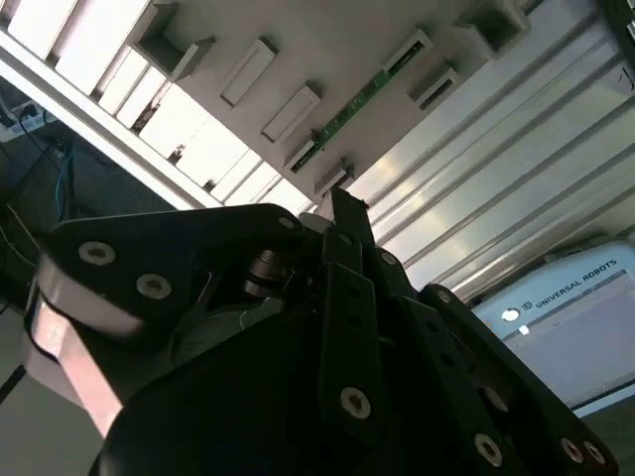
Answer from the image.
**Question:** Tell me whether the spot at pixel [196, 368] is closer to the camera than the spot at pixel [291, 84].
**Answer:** Yes.

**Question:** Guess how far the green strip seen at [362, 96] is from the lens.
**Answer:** ~12.1 in.

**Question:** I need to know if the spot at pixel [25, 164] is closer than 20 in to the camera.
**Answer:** No.

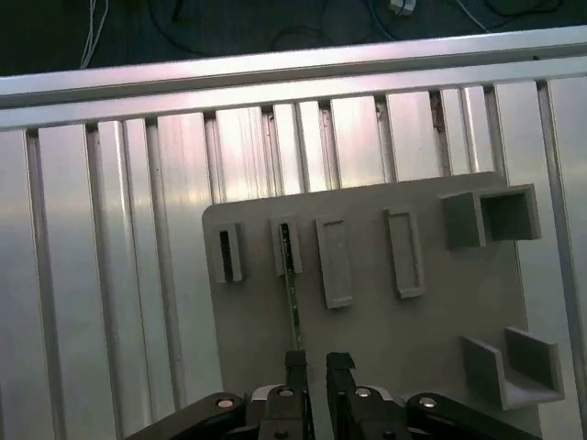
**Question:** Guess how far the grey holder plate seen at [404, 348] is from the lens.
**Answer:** ~9.5 in.

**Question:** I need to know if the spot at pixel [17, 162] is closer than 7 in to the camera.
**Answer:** No.

